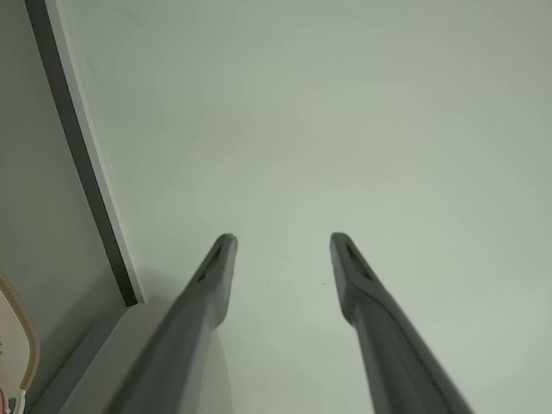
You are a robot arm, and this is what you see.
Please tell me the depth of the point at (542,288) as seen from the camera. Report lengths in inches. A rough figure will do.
Depth: 28 in.

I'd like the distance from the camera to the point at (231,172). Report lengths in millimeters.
The point at (231,172) sits about 630 mm away.

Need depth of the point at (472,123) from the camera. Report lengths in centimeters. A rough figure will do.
It's 55 cm away.

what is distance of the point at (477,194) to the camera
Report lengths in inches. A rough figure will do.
24 in from the camera.

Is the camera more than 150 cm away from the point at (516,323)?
no

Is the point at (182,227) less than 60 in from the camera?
yes

